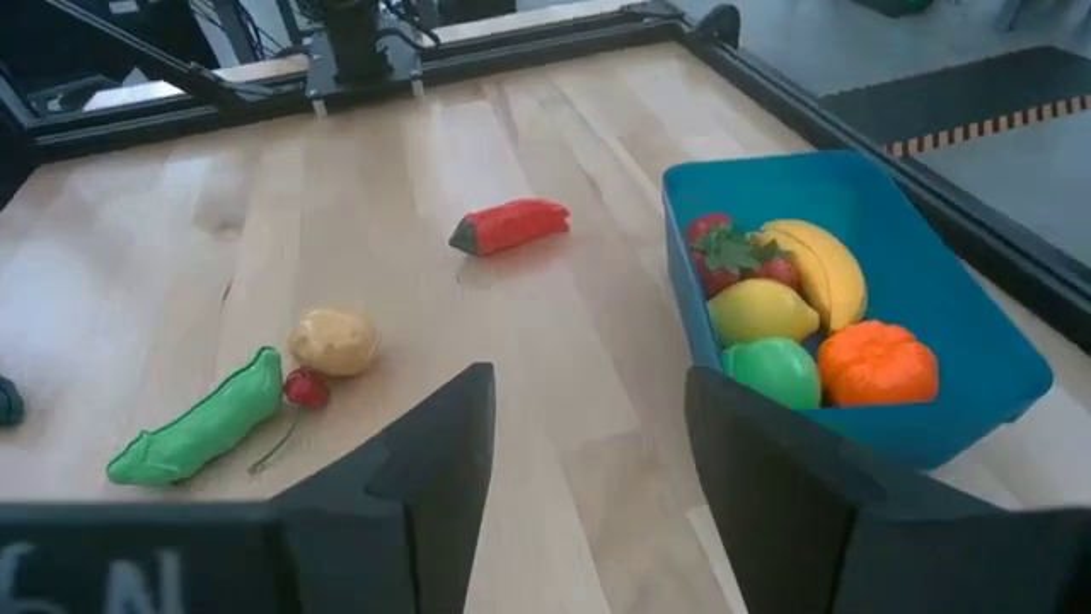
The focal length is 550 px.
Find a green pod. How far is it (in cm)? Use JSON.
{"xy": [167, 452], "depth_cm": 27.3}
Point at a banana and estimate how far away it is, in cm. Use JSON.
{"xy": [836, 289], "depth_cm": 30.6}
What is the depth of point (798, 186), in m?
0.35
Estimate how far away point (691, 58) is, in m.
0.62
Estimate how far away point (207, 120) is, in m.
0.59
